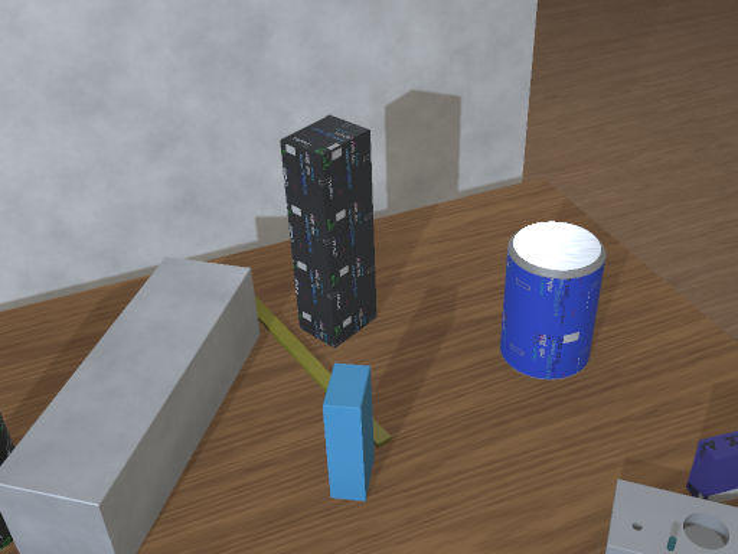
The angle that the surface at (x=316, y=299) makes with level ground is 90°.
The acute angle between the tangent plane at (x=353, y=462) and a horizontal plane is 90°.
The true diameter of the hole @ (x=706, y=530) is 3 centimetres.
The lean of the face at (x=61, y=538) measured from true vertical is 0°.
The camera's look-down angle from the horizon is 36°.
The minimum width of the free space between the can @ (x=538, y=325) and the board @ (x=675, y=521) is 11 centimetres.
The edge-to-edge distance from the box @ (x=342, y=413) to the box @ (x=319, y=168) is 12 centimetres.
